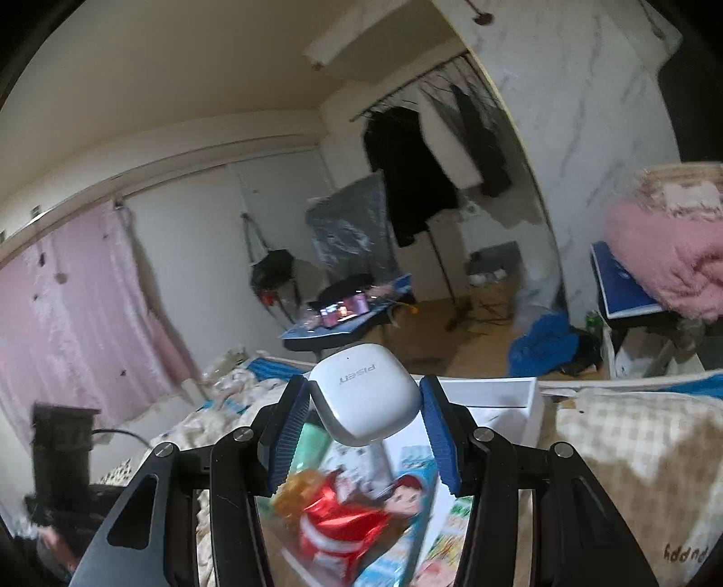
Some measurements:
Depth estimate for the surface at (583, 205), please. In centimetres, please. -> roughly 71.9 cm
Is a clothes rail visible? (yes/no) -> yes
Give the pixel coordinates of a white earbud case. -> (366, 402)
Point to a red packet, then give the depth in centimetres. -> (343, 519), 14.9 cm
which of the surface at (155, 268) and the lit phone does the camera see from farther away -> the surface at (155, 268)
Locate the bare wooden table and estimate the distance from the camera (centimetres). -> not in view
